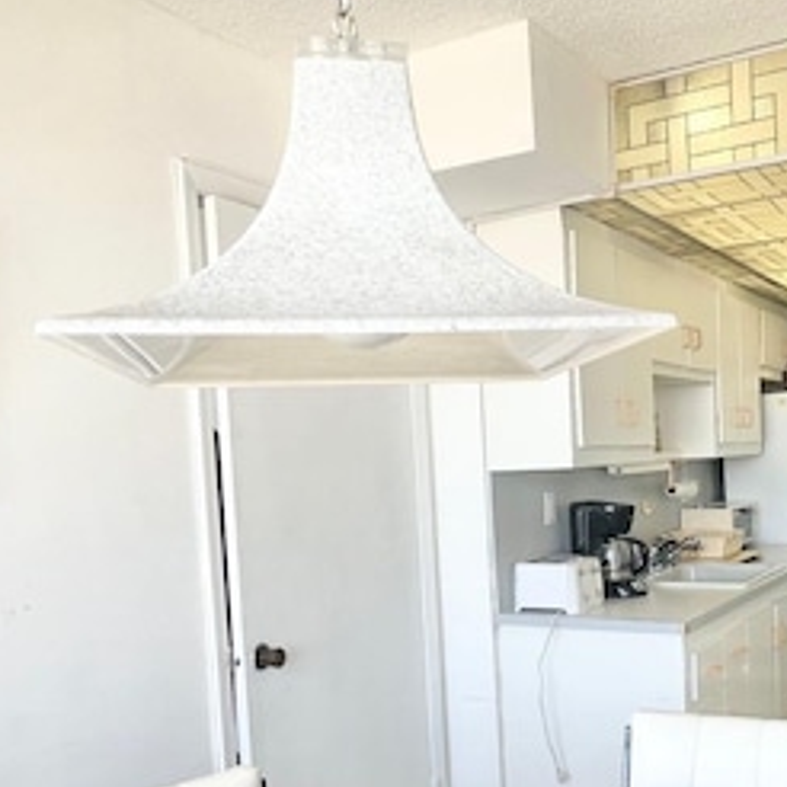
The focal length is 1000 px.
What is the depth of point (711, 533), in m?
4.691
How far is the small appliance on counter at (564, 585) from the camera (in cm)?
323.3
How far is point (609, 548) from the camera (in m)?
3.697
